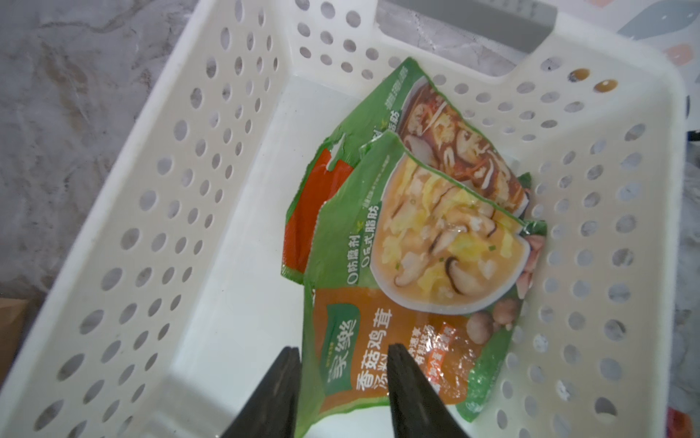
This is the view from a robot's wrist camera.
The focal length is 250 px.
- Is the white basket at <220, 320> rightward of where the gripper currently is?
- No.
- Would moving the gripper 30 mm in its pointing direction leave it still before the white basket at <220, 320>?
- Yes.
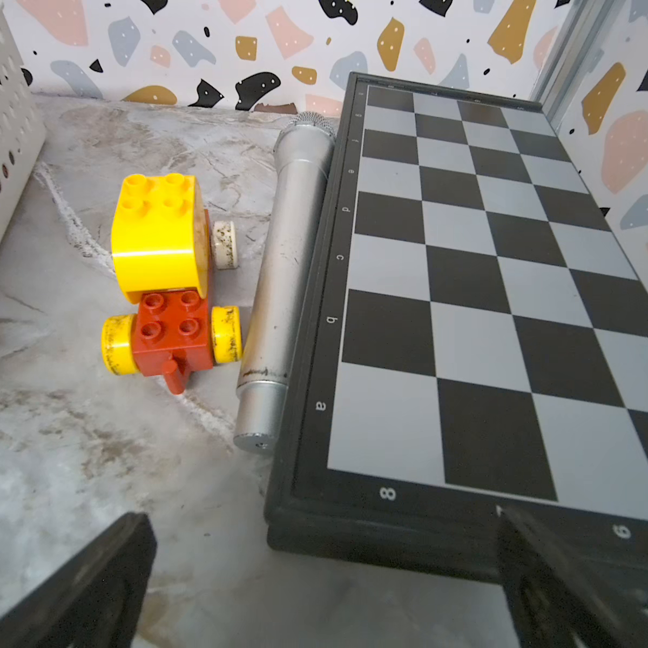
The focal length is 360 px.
- Is the chessboard at <493, 381> rightward of where the gripper currently is?
- Yes.
- Would moving the gripper 100 mm in its pointing direction leave it still before the silver tube at <306, 138>?
- Yes.
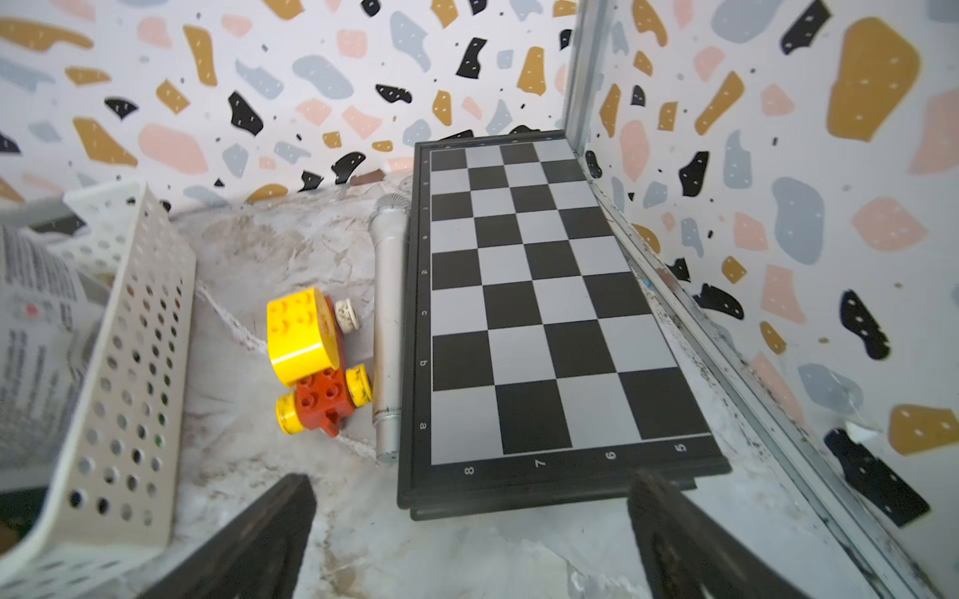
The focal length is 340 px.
- Is the chessboard at <547, 396> rightward of where the gripper currently is?
- Yes.
- Would moving the gripper 500 mm in its pointing direction leave it still before the silver tube at <391, 213>?
- No.
